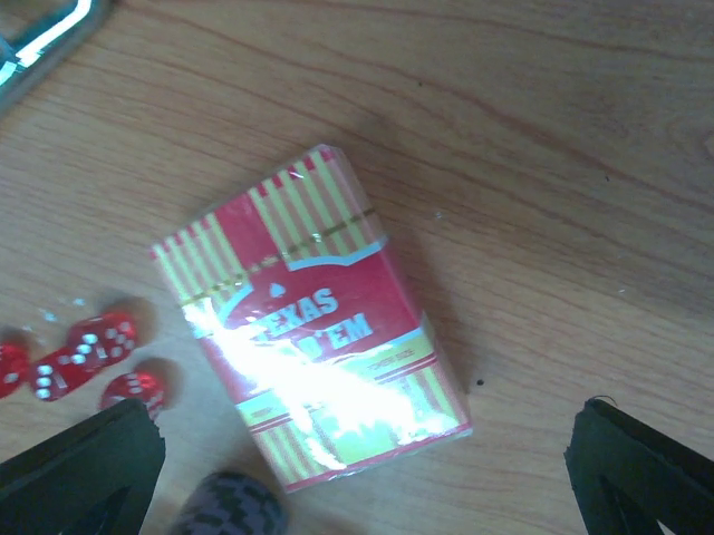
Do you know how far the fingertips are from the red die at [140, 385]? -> roughly 4.0 in
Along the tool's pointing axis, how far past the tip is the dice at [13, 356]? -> roughly 2.5 in
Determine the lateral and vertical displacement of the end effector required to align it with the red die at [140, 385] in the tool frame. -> left: 3.2 in and down: 1.4 in
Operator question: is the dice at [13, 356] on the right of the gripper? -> no
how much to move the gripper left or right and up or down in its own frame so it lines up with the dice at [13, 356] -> left: 5.4 in and down: 1.3 in
